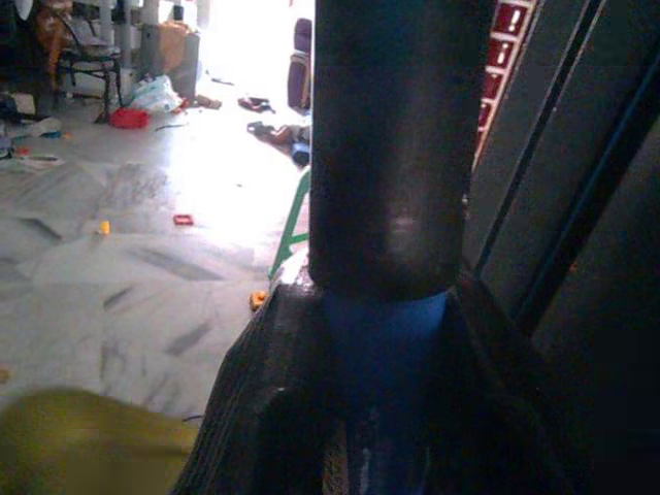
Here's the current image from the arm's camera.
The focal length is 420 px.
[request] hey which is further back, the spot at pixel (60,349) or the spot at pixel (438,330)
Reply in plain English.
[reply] I'd go with the spot at pixel (60,349).
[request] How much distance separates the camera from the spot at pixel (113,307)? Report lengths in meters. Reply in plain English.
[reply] About 1.180m from the camera.
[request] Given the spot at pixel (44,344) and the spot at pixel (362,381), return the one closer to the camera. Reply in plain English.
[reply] The spot at pixel (362,381) is the nearer one.
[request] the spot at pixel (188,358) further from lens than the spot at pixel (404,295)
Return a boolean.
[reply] true
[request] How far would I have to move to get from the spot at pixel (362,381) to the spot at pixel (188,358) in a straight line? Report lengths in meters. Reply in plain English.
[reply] Best guess: 1.107m.
